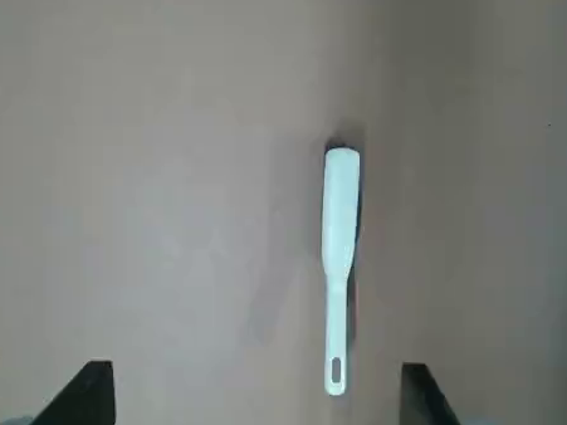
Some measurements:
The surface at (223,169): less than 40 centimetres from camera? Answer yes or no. No.
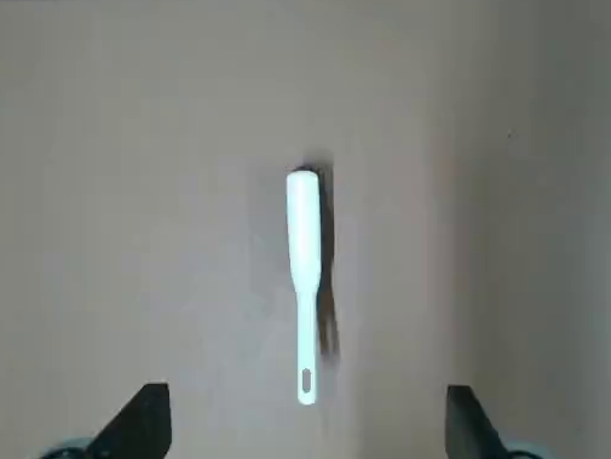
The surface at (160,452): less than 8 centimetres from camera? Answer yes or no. No.
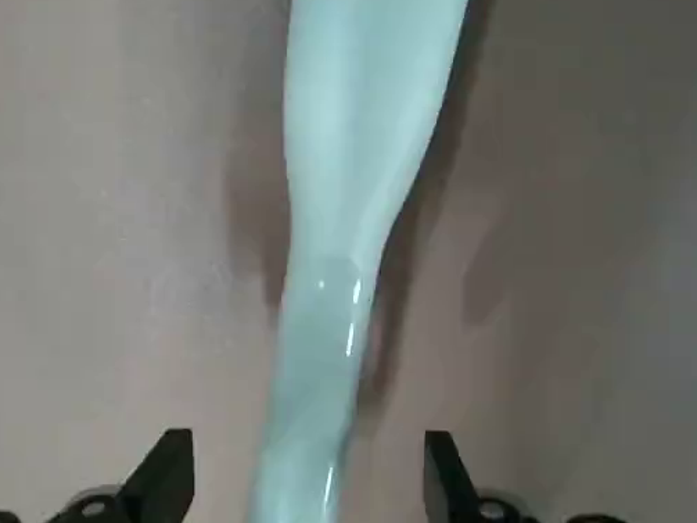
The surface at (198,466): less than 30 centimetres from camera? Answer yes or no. Yes.
